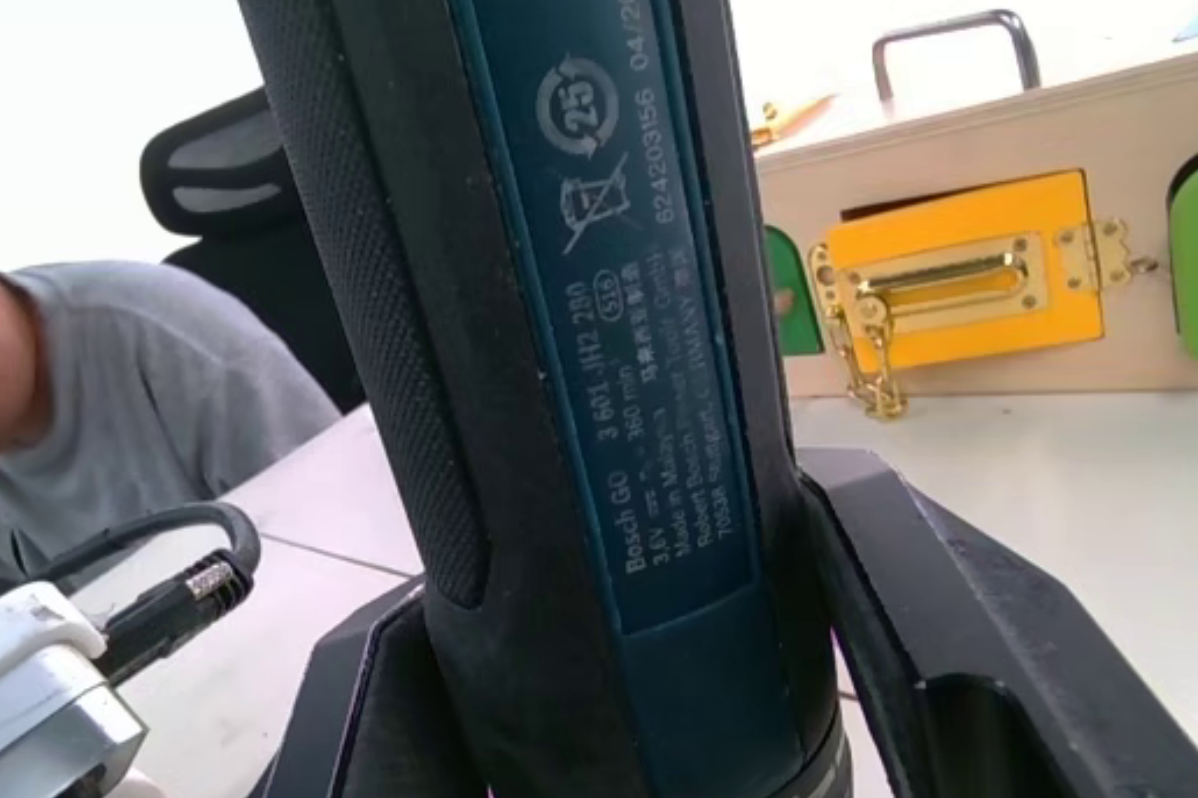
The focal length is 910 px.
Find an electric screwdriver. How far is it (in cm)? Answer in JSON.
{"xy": [522, 161], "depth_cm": 5.8}
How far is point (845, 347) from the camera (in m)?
0.41
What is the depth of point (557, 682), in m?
0.07
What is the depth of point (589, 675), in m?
0.07
